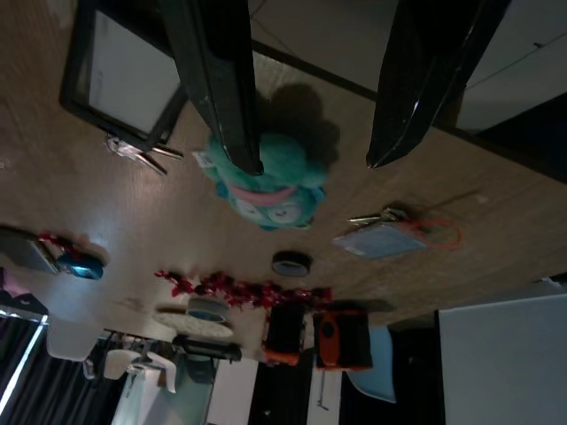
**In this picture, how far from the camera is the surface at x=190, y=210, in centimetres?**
~36.9 centimetres

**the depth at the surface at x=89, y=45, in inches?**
~8.1 inches

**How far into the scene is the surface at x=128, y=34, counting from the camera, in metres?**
~0.194 metres

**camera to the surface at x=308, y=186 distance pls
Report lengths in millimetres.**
~247 millimetres

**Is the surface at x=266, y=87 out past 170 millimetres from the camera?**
Yes

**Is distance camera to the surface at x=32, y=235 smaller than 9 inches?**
No

